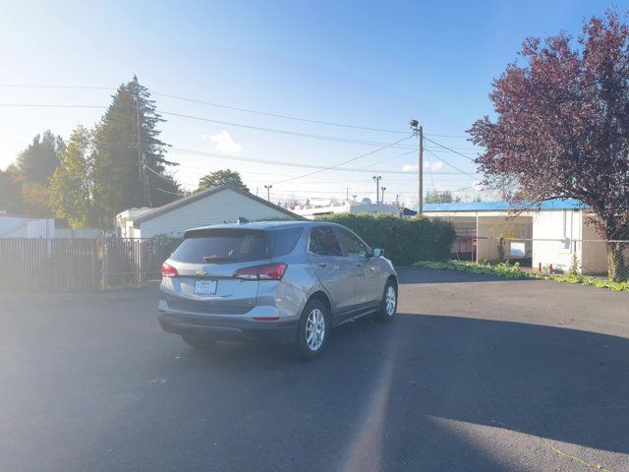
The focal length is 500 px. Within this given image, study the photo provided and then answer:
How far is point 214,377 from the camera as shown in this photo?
571 centimetres

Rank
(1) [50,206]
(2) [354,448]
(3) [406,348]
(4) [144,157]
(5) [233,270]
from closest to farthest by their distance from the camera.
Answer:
1. (2) [354,448]
2. (5) [233,270]
3. (3) [406,348]
4. (4) [144,157]
5. (1) [50,206]

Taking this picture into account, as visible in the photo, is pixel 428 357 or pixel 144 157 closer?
pixel 428 357

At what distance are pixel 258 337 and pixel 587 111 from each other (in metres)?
12.9

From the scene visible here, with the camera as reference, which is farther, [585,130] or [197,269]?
[585,130]

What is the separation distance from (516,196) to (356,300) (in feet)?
38.6

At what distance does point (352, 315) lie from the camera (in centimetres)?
753

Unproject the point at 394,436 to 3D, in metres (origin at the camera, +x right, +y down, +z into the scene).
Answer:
(0.66, 1.65, 4.09)

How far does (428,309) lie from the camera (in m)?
10.5

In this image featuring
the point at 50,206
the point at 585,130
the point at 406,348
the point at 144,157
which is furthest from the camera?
the point at 50,206

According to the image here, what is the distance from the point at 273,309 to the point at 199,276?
41.5 inches

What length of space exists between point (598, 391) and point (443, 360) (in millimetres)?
1763

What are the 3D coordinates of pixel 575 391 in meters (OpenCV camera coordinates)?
(2.71, 1.62, 5.15)

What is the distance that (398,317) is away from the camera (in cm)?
955

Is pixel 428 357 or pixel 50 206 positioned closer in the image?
pixel 428 357

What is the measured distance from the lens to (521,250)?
85.2ft

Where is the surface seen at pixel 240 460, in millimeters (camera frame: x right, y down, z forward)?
(-552, 1670, 3684)

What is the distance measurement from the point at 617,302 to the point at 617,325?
135 inches

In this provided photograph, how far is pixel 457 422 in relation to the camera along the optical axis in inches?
172

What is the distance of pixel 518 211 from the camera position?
1748 cm

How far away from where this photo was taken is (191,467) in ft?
11.8

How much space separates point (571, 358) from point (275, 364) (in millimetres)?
3857

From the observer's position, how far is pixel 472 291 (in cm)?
1370
